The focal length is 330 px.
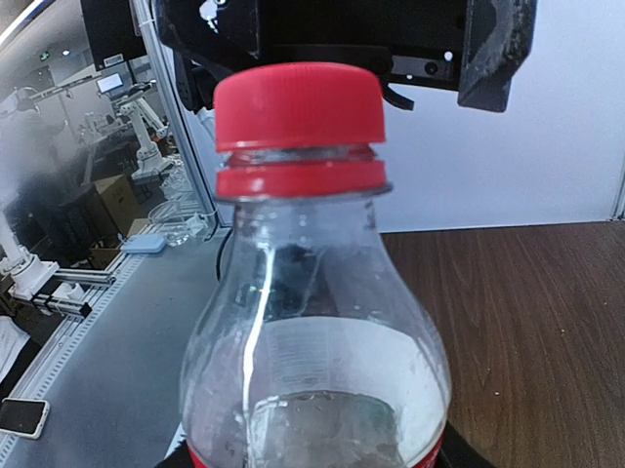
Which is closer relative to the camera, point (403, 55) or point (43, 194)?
point (403, 55)

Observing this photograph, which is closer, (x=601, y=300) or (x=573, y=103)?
(x=601, y=300)

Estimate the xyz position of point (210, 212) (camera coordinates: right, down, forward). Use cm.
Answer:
(-26.3, -4.9, 78.9)

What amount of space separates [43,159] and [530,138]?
345.0 centimetres

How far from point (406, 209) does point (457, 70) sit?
56.8 cm

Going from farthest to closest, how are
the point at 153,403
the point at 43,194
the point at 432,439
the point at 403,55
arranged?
the point at 43,194 > the point at 153,403 > the point at 403,55 > the point at 432,439

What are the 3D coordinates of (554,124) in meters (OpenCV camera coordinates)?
(0.467, -0.212, 0.514)

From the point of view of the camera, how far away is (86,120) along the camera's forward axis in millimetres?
2815

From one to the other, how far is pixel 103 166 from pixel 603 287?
3.85m

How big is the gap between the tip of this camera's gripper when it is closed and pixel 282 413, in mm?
48

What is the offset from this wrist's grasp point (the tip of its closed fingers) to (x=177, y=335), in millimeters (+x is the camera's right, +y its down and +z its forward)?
(-247, 128, 436)

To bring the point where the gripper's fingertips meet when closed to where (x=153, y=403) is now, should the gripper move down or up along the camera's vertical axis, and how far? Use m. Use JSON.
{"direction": "down", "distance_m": 0.205}

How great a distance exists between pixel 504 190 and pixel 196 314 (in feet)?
2.15

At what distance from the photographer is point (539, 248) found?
0.53 m

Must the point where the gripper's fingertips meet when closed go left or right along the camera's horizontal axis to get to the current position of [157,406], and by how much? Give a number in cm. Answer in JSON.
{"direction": "left", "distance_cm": 24.0}

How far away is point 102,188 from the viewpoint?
2.31 m

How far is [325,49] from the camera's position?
0.12m

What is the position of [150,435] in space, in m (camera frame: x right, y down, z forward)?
(-0.236, 0.289, 0.367)

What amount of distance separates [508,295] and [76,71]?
13.805ft

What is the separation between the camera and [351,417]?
49mm

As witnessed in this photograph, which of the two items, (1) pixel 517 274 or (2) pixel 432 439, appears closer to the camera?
(2) pixel 432 439

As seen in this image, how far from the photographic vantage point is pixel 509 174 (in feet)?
1.94

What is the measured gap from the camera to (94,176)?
283.1cm

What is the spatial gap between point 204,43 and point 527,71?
624 mm

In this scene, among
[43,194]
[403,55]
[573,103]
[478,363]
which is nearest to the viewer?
[403,55]

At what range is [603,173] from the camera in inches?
21.11

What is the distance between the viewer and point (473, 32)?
0.299 ft
